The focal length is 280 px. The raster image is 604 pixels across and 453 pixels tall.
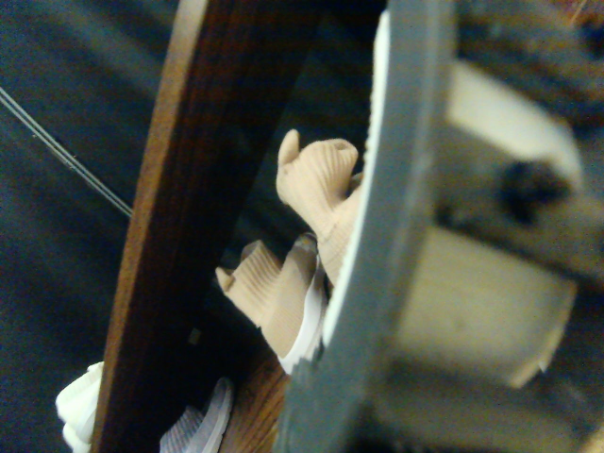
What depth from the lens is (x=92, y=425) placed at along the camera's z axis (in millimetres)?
267

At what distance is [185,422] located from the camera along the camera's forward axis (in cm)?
29.9

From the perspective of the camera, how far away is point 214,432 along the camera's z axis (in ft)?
0.962

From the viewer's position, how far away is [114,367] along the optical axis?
0.224 metres
